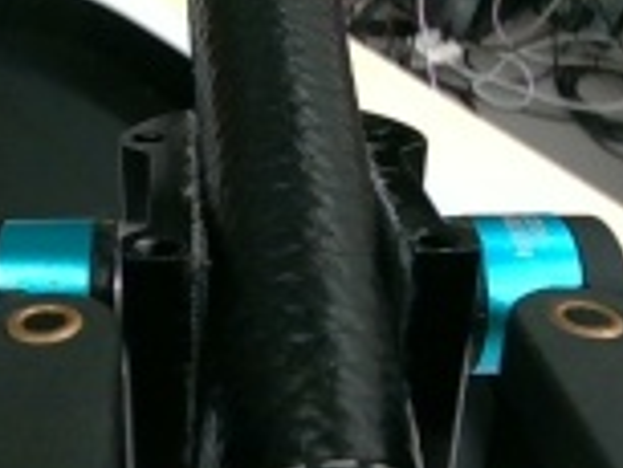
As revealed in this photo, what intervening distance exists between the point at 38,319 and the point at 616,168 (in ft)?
4.889

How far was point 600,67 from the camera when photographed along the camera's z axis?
5.396 feet

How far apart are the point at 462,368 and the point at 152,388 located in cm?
3.2

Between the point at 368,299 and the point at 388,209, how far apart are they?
0.013 m

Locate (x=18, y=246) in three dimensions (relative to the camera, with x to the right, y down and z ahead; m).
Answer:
(-0.031, 0.001, 0.090)

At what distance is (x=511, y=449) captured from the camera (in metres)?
0.080

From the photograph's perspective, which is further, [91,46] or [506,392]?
[91,46]

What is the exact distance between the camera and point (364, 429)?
79 millimetres

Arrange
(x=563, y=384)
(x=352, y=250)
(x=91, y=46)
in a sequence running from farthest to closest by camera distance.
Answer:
(x=91, y=46), (x=352, y=250), (x=563, y=384)

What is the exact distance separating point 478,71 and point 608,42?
286 mm

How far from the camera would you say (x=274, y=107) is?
101 mm

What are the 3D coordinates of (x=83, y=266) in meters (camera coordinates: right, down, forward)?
(-0.023, 0.003, 0.088)

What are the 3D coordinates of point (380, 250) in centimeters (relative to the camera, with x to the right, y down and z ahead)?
(0.7, 0.2, 9.5)

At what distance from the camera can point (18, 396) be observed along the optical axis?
2.56 inches

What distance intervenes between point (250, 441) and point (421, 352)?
23mm

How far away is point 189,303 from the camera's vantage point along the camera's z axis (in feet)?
0.288

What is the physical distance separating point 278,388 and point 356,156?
32mm

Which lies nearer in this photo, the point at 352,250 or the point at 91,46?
the point at 352,250

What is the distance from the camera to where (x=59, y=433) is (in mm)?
61

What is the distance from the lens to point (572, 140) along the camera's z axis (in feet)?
4.928

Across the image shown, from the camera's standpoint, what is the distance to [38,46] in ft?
1.206

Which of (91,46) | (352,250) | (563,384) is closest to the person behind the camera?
(563,384)
